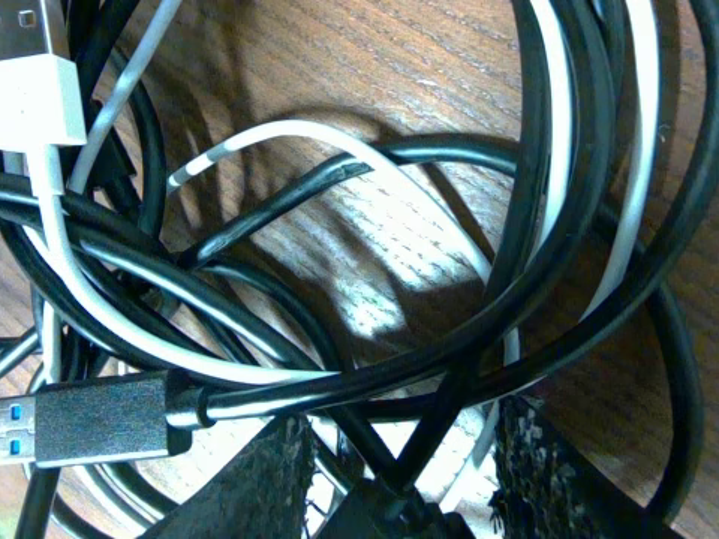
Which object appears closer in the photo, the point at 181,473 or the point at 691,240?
the point at 691,240

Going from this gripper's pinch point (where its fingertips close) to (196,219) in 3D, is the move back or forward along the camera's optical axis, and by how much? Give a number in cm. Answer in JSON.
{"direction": "forward", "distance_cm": 2.6}

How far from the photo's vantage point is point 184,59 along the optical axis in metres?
0.11

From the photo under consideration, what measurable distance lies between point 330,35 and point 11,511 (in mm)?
200

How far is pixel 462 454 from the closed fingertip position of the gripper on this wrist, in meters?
0.02

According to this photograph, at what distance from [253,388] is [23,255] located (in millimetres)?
56

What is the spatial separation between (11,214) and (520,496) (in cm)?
10.5

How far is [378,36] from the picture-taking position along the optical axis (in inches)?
3.63

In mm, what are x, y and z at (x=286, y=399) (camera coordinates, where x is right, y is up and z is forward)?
(-13, -23, 87)

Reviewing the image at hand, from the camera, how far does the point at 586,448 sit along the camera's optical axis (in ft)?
0.30

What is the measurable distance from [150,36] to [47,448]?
0.273 ft

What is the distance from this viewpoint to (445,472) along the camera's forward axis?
4.17 inches

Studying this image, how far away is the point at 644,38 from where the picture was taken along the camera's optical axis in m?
0.07

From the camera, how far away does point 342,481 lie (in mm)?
102

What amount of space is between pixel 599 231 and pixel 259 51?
0.08 metres

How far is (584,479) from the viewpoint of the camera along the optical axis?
62mm

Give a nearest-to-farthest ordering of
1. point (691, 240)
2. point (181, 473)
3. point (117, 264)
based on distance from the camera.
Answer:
point (691, 240) < point (117, 264) < point (181, 473)

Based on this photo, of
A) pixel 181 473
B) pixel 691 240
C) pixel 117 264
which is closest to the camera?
pixel 691 240

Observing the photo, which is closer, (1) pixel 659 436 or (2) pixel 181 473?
(1) pixel 659 436

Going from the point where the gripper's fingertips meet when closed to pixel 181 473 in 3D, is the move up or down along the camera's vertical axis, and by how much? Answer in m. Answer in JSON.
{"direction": "down", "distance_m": 0.024}

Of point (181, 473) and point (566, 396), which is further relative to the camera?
point (181, 473)

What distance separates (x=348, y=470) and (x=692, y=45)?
0.10 meters

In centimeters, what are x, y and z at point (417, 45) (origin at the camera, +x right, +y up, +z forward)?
(1.1, 4.2, 9.0)

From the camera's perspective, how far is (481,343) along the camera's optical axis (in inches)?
3.13

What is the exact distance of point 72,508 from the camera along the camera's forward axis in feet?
0.55

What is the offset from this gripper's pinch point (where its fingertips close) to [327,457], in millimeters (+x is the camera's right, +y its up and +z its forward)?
(-13, -5, 9)

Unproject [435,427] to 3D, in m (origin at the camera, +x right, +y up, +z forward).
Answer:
(0.013, -0.027, 0.083)
